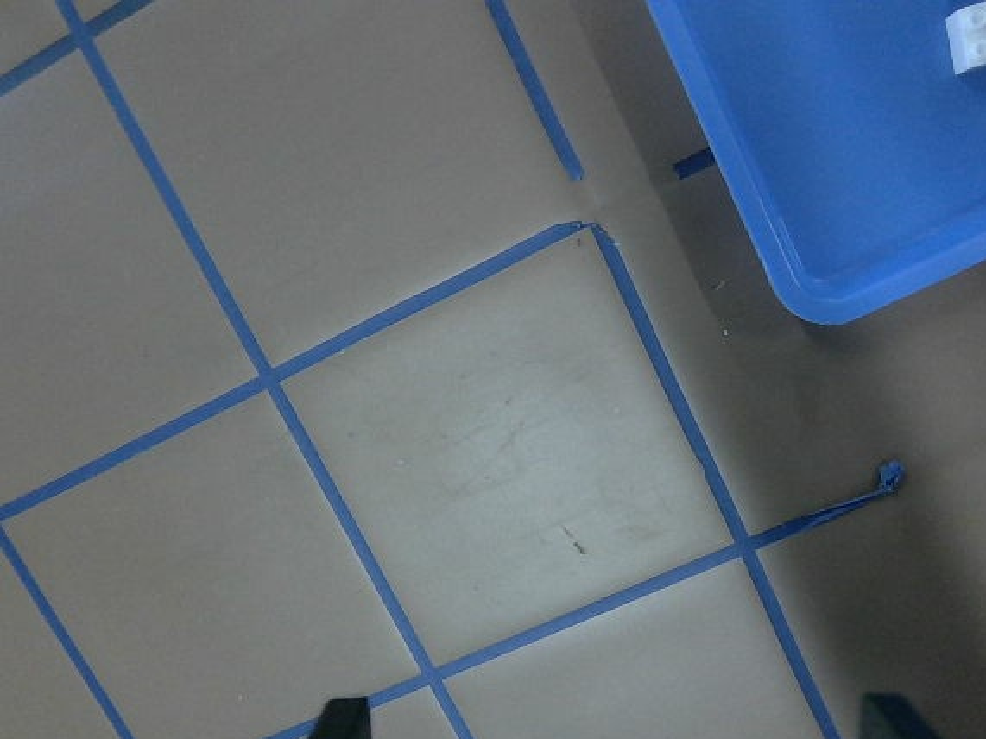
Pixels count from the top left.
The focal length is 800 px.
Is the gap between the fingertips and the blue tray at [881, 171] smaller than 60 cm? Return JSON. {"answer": true}
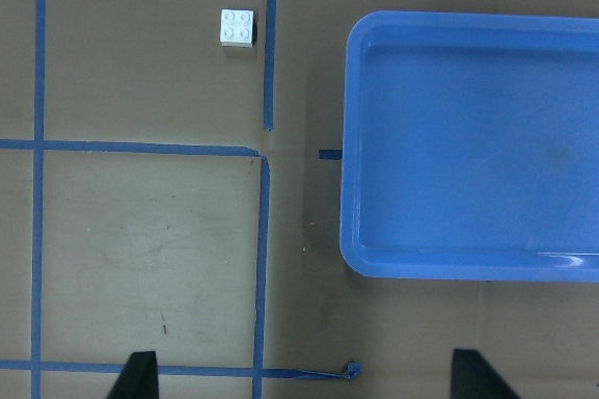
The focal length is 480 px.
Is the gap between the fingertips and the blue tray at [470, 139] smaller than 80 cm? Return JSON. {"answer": true}
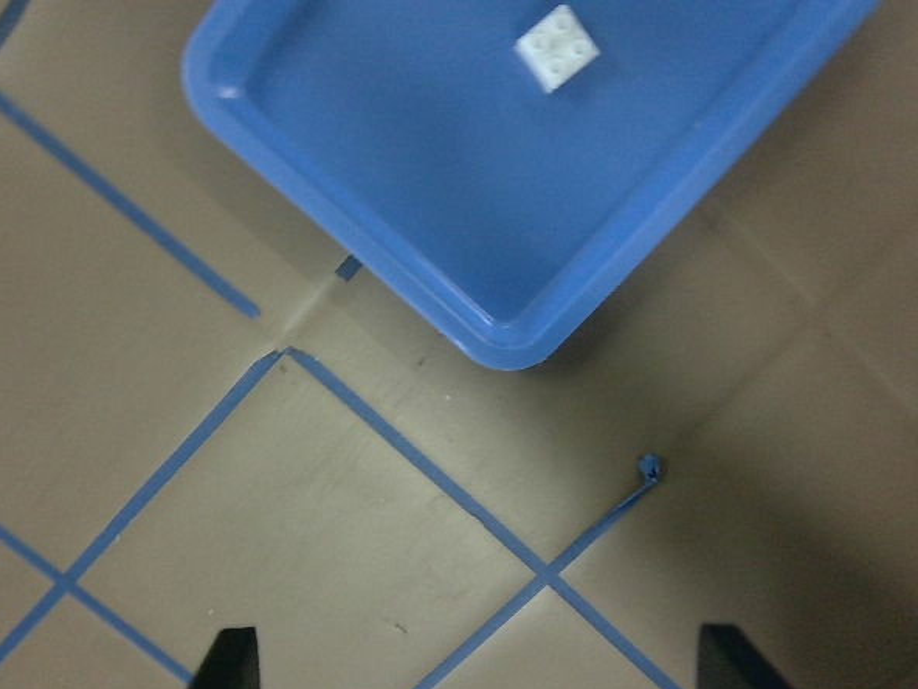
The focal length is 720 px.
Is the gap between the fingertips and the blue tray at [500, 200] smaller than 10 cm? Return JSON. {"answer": false}
